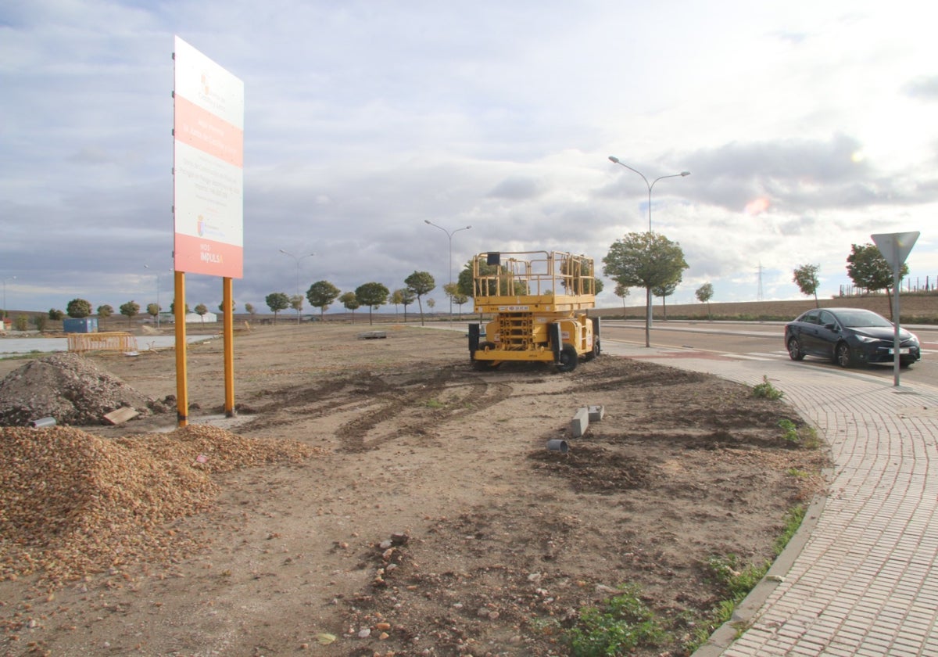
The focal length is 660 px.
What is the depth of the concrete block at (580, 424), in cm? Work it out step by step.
Endpoints: (579, 408), (579, 437)
Actual size ~ 35.8 cm
Size in the image = 437 - 408 = 29 px
Distance from the camera = focal length * actual size / size in the image = 660 * 35.8 / 29 = 814.8 cm
